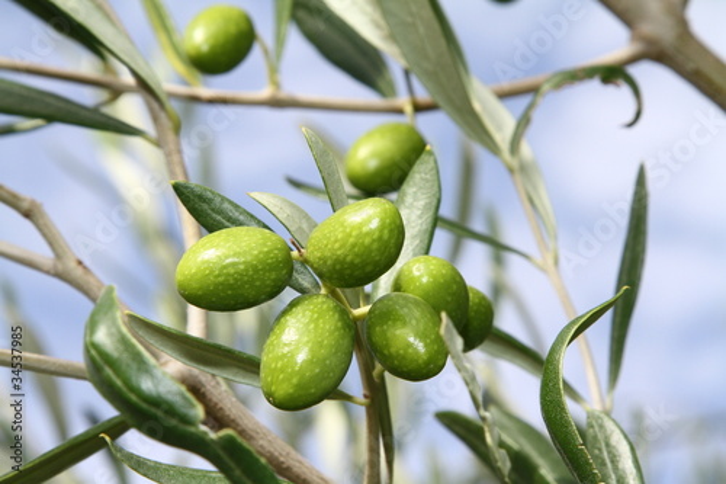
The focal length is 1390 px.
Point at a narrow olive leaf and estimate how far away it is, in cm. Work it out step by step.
Position in the image: (629, 276)
Endpoints: (612, 396), (643, 169)
Size in the image = √((643 − 612)² + (396 − 169)²) = 229 px
Physical size ≈ 5.3 cm
Depth = focal length × physical size ÷ size in the image = 1390 × 5.3 ÷ 229 = 32.2 cm
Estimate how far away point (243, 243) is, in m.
0.234
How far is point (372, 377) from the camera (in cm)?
25.1
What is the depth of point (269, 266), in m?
0.234
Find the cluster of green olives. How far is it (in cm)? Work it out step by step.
Position in the image: (330, 314)
Endpoints: (176, 282), (492, 314)
Size in the image = √((492 − 176)² + (314 − 282)²) = 318 px
Physical size ≈ 5.3 cm
Depth = focal length × physical size ÷ size in the image = 1390 × 5.3 ÷ 318 = 23.2 cm
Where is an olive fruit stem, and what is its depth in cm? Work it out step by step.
Position in the image: (269, 66)
Endpoints: (259, 34), (276, 90)
Size in the image = √((276 − 259)² + (90 − 34)²) = 59 px
Physical size ≈ 1.6 cm
Depth = focal length × physical size ÷ size in the image = 1390 × 1.6 ÷ 59 = 37.7 cm
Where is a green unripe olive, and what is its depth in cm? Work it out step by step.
Position in the image: (307, 352)
Endpoints: (280, 409), (331, 298)
Size in the image = √((331 − 280)² + (409 − 298)²) = 122 px
Physical size ≈ 2.0 cm
Depth = focal length × physical size ÷ size in the image = 1390 × 2.0 ÷ 122 = 22.8 cm
